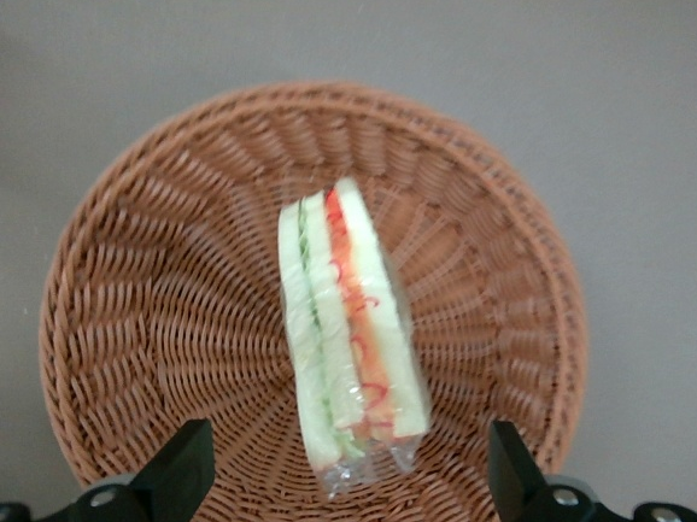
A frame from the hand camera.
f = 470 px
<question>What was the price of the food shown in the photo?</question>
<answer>The price of the food cannot be determined from the photo.</answer>
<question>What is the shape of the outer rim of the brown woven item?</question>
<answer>Round</answer>
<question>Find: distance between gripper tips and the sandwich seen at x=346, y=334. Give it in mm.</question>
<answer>45mm</answer>
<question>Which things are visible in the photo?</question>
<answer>A wrapped sandwich, a brown wicker basket, two black gripper fingers and a grey surface are visible.</answer>
